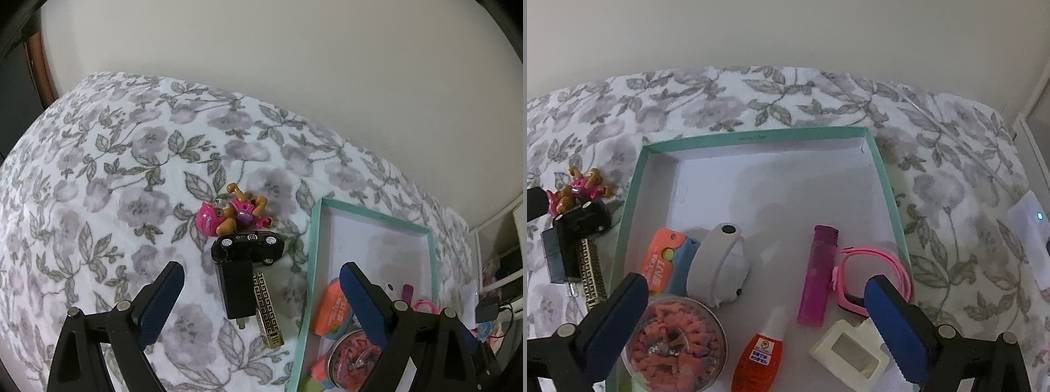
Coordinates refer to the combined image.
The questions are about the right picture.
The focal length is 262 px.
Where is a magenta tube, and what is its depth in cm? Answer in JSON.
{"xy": [817, 274], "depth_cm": 18.6}
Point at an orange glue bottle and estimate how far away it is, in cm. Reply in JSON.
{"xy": [760, 360], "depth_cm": 15.0}
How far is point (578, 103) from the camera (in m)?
0.373
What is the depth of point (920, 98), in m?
0.293
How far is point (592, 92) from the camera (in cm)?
38.4
